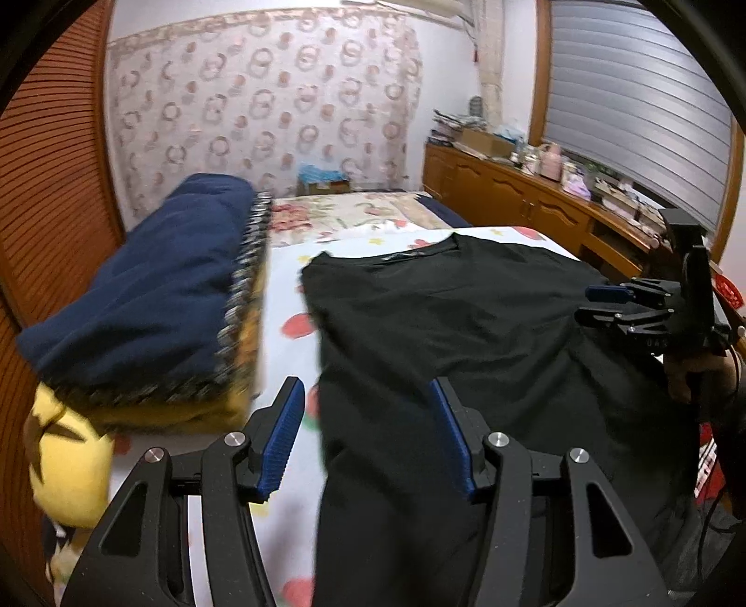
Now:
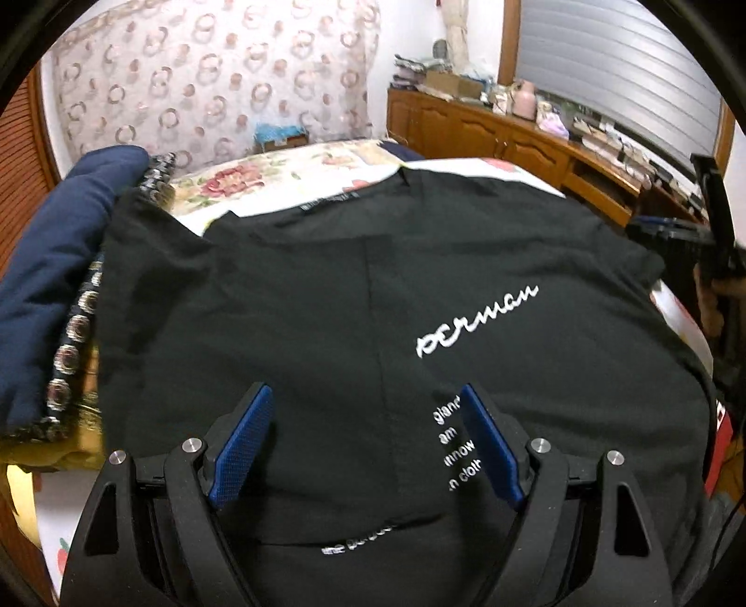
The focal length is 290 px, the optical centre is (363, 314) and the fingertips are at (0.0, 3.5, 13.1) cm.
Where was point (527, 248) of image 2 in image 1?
[546, 302]
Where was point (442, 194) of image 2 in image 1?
[484, 257]
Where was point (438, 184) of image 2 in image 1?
[481, 248]
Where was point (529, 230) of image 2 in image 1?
[548, 289]
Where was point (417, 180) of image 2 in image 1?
[466, 245]
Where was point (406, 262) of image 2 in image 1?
[455, 305]
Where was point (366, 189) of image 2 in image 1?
[428, 248]
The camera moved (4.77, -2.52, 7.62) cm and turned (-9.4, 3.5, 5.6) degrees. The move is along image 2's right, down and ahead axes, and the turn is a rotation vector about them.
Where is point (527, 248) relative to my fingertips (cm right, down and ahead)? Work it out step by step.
Match in image 1: (546, 302)
Lens distortion: too large to triangulate
Depth by eye ≈ 21.7 cm
Right of the camera ≈ 14.1 cm
Down from the camera ≈ -5.7 cm
From the fingertips = (right, down, depth) - fingertips = (14.1, -5.7, 21.7) - (0.0, 3.5, 13.1) = (14.1, -9.2, 8.6) cm
Would the fingertips close on that exact spot? no
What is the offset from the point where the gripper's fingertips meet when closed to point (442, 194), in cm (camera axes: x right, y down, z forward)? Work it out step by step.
Match in image 1: (484, 257)
Lens distortion: too large to triangulate
Depth by eye ≈ 27.0 cm
Right of the camera ≈ 8.1 cm
Down from the camera ≈ -12.3 cm
From the fingertips = (right, down, depth) - fingertips = (8.1, -12.3, 27.0) - (0.0, 3.5, 13.1) = (8.1, -15.8, 13.9) cm
Would the fingertips close on that exact spot? no
